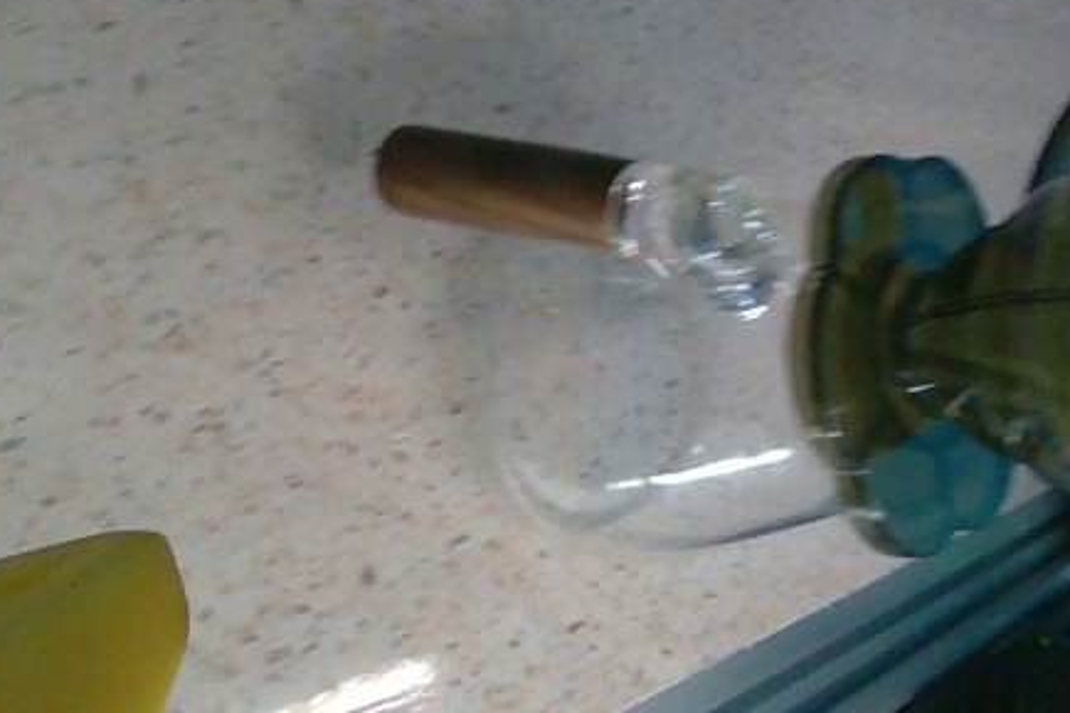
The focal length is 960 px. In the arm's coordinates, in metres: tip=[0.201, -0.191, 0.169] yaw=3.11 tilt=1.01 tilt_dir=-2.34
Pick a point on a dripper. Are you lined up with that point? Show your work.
Dripper: at (1034, 317)
Where the gripper would land, going straight down: (101, 502)
Offset right in the image ≈ 0.108 m
Offset up in the image ≈ 0.037 m
Image right, in the arm's axes = (cos(yaw), sin(yaw)) = (cos(3.11), sin(3.11)) = (-1.000, 0.032)
Image up, in the arm's axes = (-sin(yaw), cos(yaw)) = (-0.032, -1.000)
Move = offset right × image right + offset up × image up = 0.108 × (-1.000, 0.032) + 0.037 × (-0.032, -1.000) = (-0.109, -0.034) m
Goal = tip + move = (0.201, -0.191) + (-0.109, -0.034) = (0.092, -0.225) m
Distance to move = √((-0.109)² + (-0.034)²) = 0.114 m
Lined up (within 0.02 m)? 0.114 ≥ 0.02, so no
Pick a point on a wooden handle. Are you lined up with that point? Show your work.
Wooden handle: at (496, 176)
Where the gripper would land, going straight down: (101, 502)
Offset right in the image ≈ 0.053 m
Offset up in the image ≈ 0.071 m
Image right, in the arm's axes = (cos(yaw), sin(yaw)) = (cos(3.11), sin(3.11)) = (-1.000, 0.032)
Image up, in the arm's axes = (-sin(yaw), cos(yaw)) = (-0.032, -1.000)
Move = offset right × image right + offset up × image up = 0.053 × (-1.000, 0.032) + 0.071 × (-0.032, -1.000) = (-0.055, -0.069) m
Goal = tip + move = (0.201, -0.191) + (-0.055, -0.069) = (0.146, -0.260) m
Distance to move = √((-0.055)² + (-0.069)²) = 0.088 m
Lined up (within 0.02 m)? 0.088 ≥ 0.02, so no
